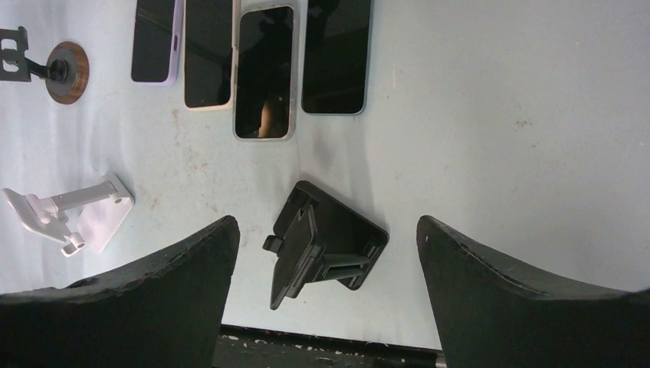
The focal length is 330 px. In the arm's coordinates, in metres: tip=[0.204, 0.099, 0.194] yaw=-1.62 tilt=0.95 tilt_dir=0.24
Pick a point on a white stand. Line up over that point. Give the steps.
White stand: pixel (104, 199)
Spot straight below the gripper: (400, 203)
Error right in the picture ≈ -0.400 m
Error up in the picture ≈ 0.002 m
Picture right, in the arm's axes = (cos(yaw), sin(yaw)) = (cos(-1.62), sin(-1.62)) = (-0.049, -0.999)
Picture up, in the arm's axes = (-sin(yaw), cos(yaw)) = (0.999, -0.049)
Move = error right * picture right + error up * picture up = -0.400 * (-0.049, -0.999) + 0.002 * (0.999, -0.049) = (0.022, 0.400) m
New position = tip + move = (0.204, 0.099) + (0.022, 0.400) = (0.226, 0.499) m
Distance to move = sqrt(0.022^2 + 0.400^2) = 0.401 m
Lined up to begin with (within 0.02 m)? 0.401 >= 0.02, so no
